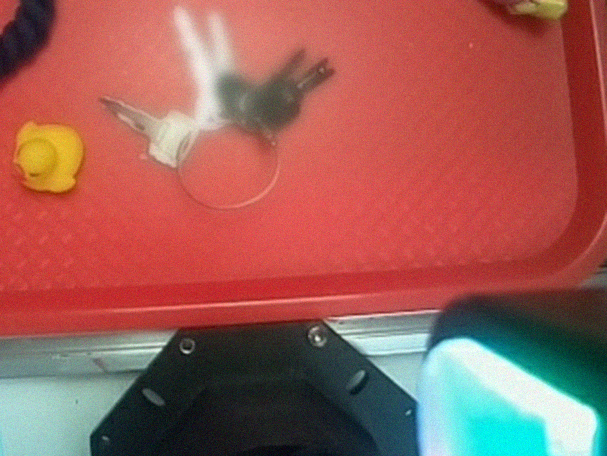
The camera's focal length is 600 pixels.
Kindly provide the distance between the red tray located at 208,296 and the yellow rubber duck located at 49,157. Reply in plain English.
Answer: About 9.4 centimetres apart.
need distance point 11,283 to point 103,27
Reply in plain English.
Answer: That's roughly 12.7 centimetres.
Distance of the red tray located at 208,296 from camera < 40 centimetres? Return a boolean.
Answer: true
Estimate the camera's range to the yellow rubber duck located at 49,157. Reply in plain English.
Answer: Estimated at 24.4 centimetres.
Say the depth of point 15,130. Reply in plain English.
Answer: The depth is 25.8 centimetres.
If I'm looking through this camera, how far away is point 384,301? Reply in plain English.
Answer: That's 28.1 centimetres.
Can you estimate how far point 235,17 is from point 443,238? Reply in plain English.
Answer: approx 14.5 centimetres
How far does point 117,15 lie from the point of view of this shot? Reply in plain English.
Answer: 26.5 centimetres, roughly.
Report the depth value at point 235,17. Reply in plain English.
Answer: That's 27.5 centimetres.
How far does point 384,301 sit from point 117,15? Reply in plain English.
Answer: Roughly 18.2 centimetres in a straight line.
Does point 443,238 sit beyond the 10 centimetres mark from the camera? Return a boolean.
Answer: true
